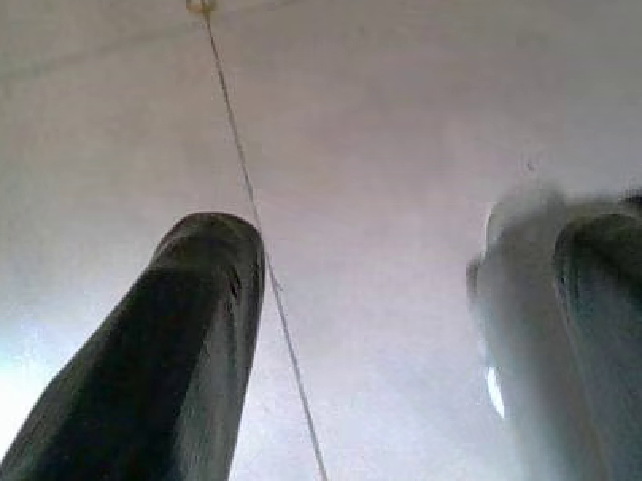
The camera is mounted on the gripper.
Can you measure the floor at (491, 70) to the spot at pixel (45, 208)?
a) 8.8 inches b) 15.3 inches
b) 15.3 inches

What's the depth of the floor at (491, 70) in this frame?
a) 45.7 inches b) 20.3 inches c) 68.4 inches d) 30.5 inches
b) 20.3 inches

Guess how far the spot at pixel (45, 208) is from the lens.
a) 21.8 inches b) 11.1 inches
a) 21.8 inches

What depth does the camera see the spot at pixel (315, 30) at?
a) 20.9 inches b) 7.5 inches c) 12.5 inches d) 34.8 inches
a) 20.9 inches

